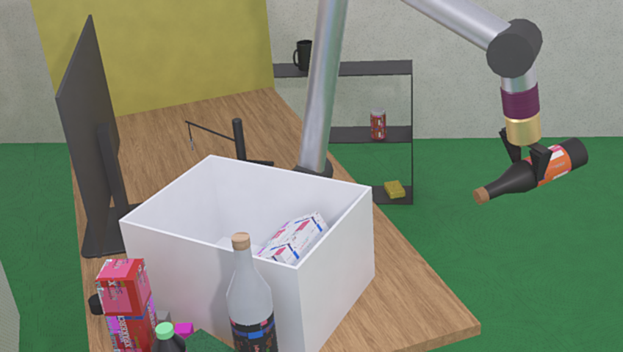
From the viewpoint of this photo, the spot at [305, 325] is 1.24m away.
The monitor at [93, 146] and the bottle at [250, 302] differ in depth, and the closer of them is the bottle.
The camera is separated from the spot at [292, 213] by 1.53m.
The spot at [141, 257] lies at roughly 1.37m from the camera.
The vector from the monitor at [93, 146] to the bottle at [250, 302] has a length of 0.60m.
